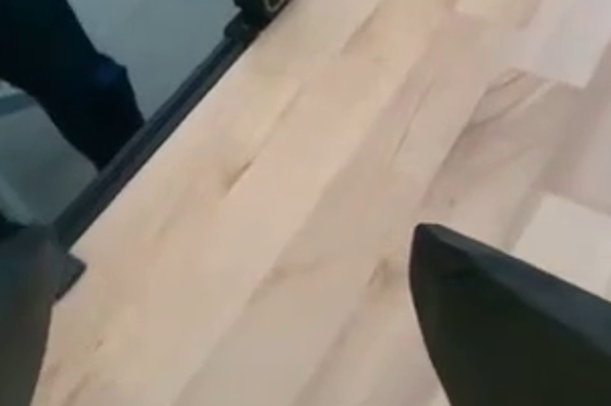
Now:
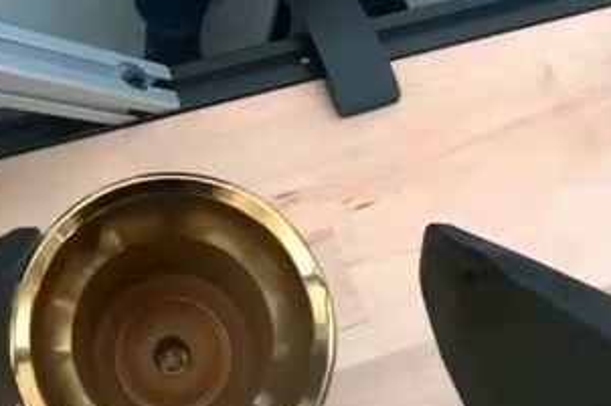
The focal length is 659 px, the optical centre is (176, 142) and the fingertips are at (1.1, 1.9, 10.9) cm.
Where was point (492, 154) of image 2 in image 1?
[159, 253]
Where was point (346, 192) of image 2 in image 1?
[85, 343]
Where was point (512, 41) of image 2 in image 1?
[137, 180]
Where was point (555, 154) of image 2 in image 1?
[194, 226]
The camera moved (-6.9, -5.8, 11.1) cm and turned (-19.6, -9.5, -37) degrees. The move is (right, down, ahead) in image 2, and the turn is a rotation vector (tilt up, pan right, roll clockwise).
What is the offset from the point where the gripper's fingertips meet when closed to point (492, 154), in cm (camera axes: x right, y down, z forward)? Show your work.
In image 1: (159, 253)
Lens distortion: small
With the camera's turn undone = (159, 253) rotated by (19.6, 9.5, 37) degrees = (270, 42)
Shift in x = 270 - 492 = -222 px
Pixels from centre = 270 - 176 = 94 px
Depth = (focal length × move right - pixels from centre × move ahead) / shift = (659 × (-6.9) - 94 × 11.1) / (-222) = (-4547.1 - 1043.4) / (-222) = -5590.5 / (-222) = 25.2 cm
Right of the camera = (x - centre x) × depth / focal length = (492 - 176) × 25.2 / 659 = 12.1 cm
Down from the camera = (y - centre y) × depth / focal length = (154 - 142) × 25.2 / 659 = 0.5 cm
From the fingertips = (right, down, depth) - fingertips = (12.1, 0.5, 25.2) - (1.1, 1.9, 10.9) = (11.0, -1.4, 14.3) cm
Between the fingers? no
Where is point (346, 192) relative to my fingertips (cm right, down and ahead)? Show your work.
In image 1: (85, 343)
Lens distortion: small
With the camera's turn undone = (85, 343) rotated by (19.6, 9.5, 37) degrees = (161, 68)
Shift in x = 161 - 346 = -185 px
Pixels from centre = 161 - 176 = -15 px
Depth = (focal length × move right - pixels from centre × move ahead) / shift = (659 × (-6.9) - (-15) × 11.1) / (-185) = (-4547.1 - (-166.5)) / (-185) = -4380.6 / (-185) = 23.7 cm
Right of the camera = (x - centre x) × depth / focal length = (346 - 176) × 23.7 / 659 = 6.1 cm
Down from the camera = (y - centre y) × depth / focal length = (192 - 142) × 23.7 / 659 = 1.8 cm
From the fingertips = (right, down, depth) - fingertips = (6.1, 1.8, 23.7) - (1.1, 1.9, 10.9) = (5.0, -0.1, 12.8) cm
Between the fingers? no
